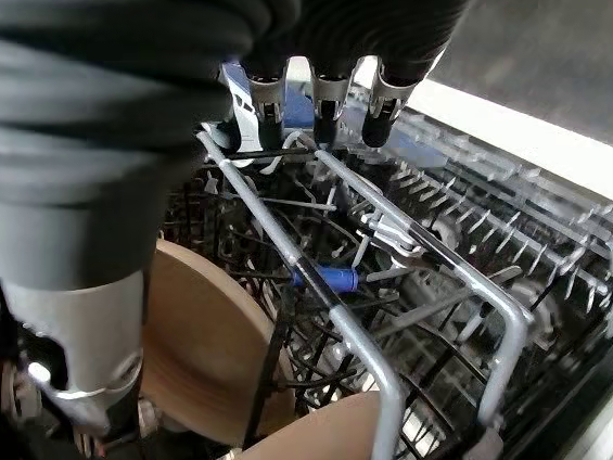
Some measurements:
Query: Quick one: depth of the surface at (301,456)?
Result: 5.3 inches
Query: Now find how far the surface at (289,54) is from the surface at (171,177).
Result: 2.0 inches
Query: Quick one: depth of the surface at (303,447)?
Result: 5.4 inches
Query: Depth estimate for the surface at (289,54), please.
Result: 3.7 inches
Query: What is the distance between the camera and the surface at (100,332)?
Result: 3.3 inches
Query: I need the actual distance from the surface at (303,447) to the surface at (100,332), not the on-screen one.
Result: 3.9 inches
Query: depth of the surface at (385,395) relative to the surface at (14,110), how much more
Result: 2.8 inches
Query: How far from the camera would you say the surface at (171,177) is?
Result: 2.5 inches
